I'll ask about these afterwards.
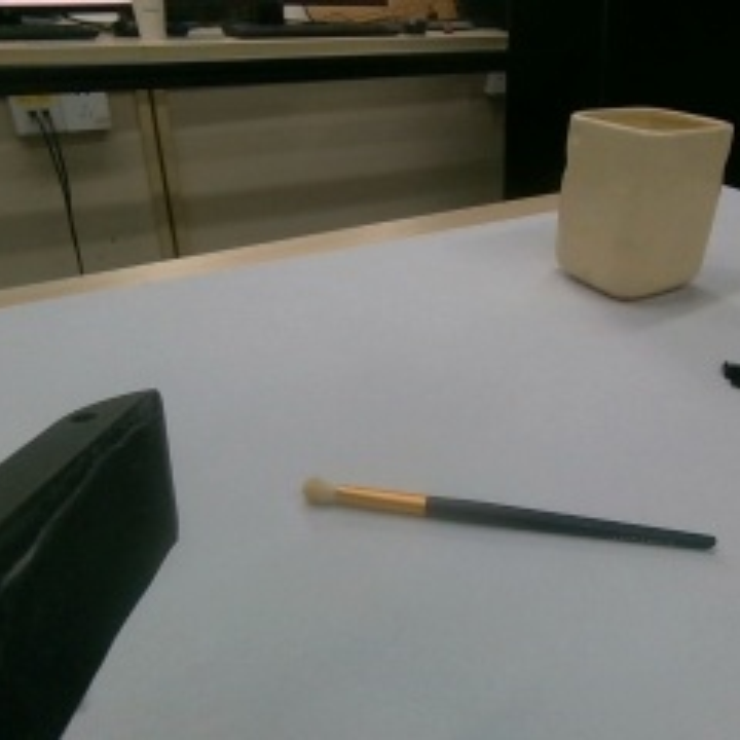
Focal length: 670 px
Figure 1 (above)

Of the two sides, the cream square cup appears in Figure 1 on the right.
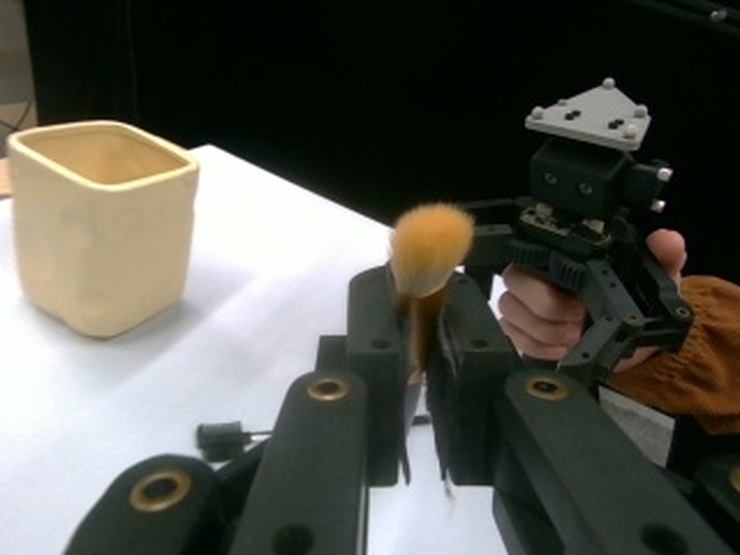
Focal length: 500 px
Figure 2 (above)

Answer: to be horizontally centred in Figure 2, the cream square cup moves right.
